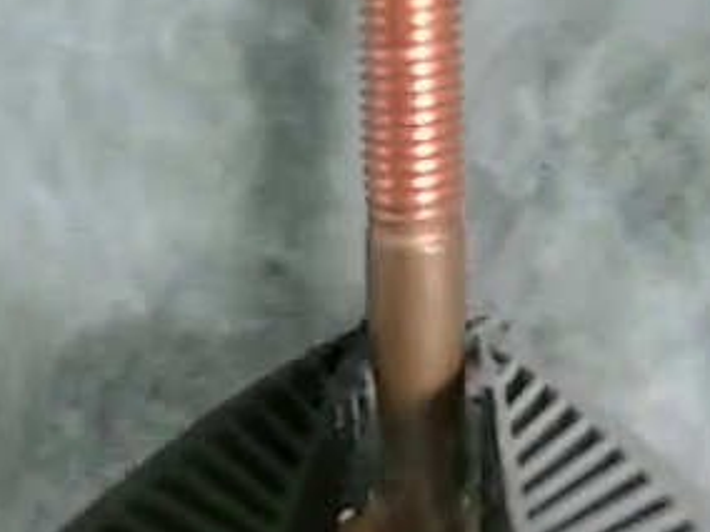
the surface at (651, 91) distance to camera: 0.128 m
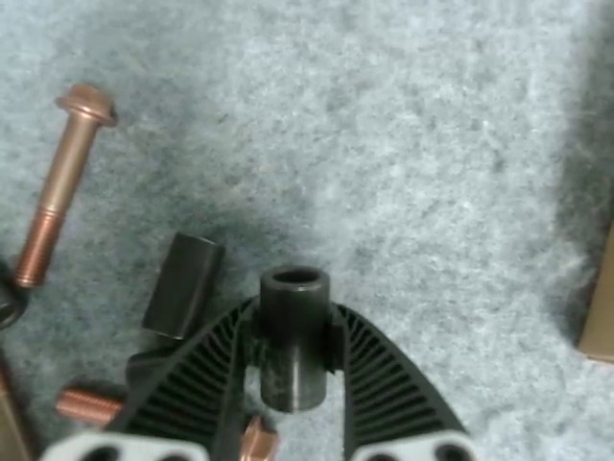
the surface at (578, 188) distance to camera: 0.158 m
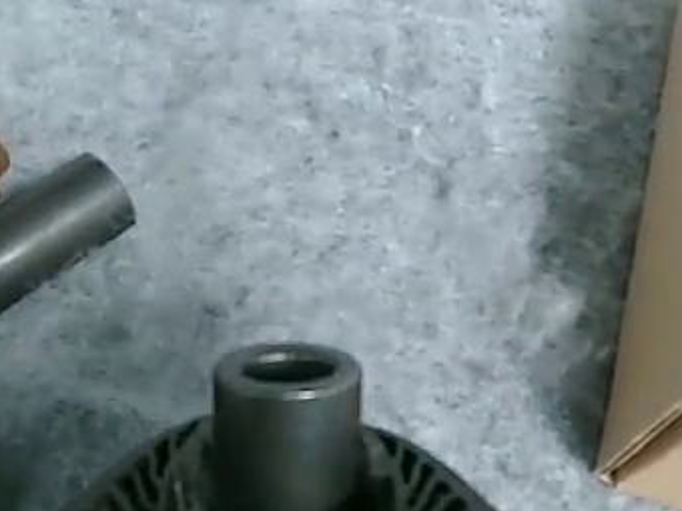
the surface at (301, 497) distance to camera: 0.110 m
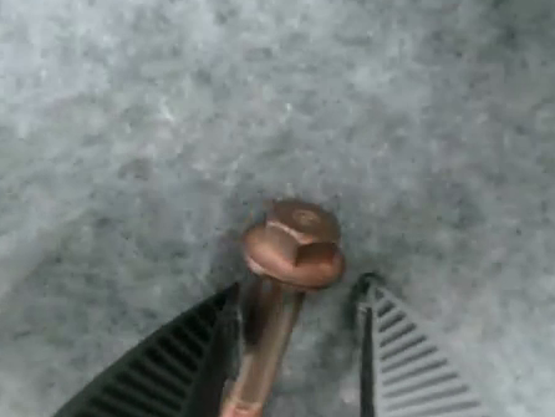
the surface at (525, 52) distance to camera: 0.107 m
